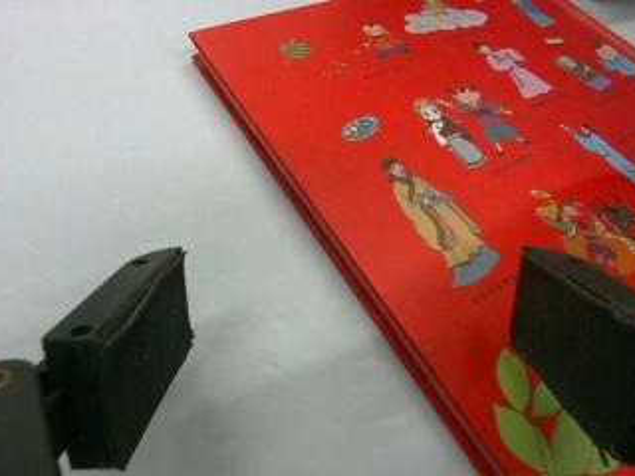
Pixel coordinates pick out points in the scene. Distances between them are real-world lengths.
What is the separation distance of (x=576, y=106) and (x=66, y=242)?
7.06 inches

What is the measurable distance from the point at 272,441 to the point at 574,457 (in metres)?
0.07

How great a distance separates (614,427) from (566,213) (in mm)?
82

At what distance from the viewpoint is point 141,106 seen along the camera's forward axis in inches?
6.02

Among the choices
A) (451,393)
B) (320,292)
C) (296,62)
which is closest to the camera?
(451,393)

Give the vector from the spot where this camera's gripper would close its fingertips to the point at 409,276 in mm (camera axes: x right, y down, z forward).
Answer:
(15, 3, 1)

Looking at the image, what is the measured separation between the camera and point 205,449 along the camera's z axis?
3.89 inches

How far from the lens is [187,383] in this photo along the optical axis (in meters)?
0.11

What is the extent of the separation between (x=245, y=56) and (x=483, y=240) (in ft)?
0.34

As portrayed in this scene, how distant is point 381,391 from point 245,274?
49 millimetres

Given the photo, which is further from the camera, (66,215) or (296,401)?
(66,215)

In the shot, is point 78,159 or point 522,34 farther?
point 522,34

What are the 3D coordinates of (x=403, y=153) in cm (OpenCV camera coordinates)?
(2.8, -2.7, 13.7)

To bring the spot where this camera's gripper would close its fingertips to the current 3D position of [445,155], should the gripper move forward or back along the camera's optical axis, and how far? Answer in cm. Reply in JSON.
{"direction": "forward", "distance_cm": 2.5}

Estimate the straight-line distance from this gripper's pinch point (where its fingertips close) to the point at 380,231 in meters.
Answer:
0.01

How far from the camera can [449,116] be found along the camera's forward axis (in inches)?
5.86

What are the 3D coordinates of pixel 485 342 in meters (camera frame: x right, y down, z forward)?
(0.042, 0.026, 0.107)

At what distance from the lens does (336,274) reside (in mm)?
126

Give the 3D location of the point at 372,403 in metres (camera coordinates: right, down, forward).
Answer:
(0.014, 0.042, 0.108)

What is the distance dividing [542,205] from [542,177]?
0.01 meters

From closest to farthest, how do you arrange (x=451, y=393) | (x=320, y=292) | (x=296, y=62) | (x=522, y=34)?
1. (x=451, y=393)
2. (x=320, y=292)
3. (x=296, y=62)
4. (x=522, y=34)

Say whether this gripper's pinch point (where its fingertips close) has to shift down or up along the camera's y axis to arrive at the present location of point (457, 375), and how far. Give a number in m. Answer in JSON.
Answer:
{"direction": "down", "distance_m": 0.025}

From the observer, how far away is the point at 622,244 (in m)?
0.13

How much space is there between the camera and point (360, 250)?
0.385 ft

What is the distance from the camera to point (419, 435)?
0.10 metres

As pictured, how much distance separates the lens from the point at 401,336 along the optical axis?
109 mm

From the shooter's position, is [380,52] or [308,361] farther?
[380,52]
